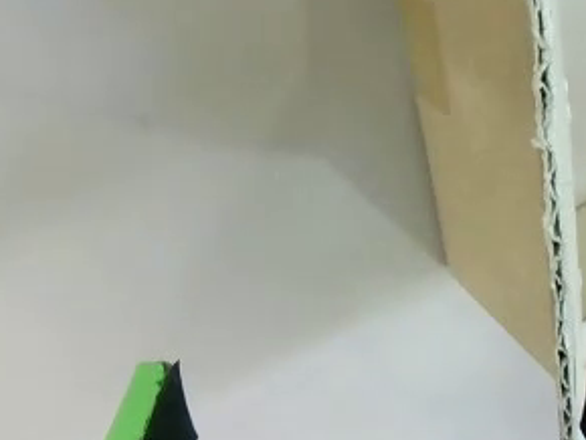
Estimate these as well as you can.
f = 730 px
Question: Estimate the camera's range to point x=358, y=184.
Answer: 31.2 cm

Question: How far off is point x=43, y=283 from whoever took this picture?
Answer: 27.7 cm

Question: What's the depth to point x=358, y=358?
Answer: 35.6 cm

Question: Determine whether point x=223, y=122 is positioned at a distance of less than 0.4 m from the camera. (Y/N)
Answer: Y

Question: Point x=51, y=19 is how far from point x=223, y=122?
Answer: 7.6 cm

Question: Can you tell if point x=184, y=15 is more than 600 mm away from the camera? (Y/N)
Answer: N

